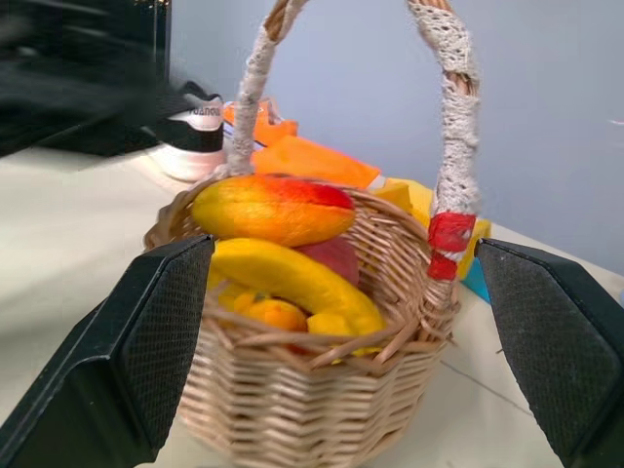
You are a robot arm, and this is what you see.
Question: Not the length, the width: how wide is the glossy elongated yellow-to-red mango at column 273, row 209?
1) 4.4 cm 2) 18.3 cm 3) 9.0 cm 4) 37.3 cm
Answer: 1

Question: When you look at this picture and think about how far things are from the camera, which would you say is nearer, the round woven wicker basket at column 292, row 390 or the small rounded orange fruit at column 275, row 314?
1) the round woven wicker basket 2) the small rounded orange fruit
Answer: 1

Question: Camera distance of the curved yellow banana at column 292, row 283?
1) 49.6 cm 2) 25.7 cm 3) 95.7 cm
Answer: 2

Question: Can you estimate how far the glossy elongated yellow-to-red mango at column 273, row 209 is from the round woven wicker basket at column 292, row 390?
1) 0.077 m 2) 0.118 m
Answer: 2

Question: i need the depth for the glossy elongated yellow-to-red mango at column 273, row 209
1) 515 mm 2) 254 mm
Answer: 2

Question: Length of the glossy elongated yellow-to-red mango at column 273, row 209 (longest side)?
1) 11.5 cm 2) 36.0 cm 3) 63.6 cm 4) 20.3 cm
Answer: 1

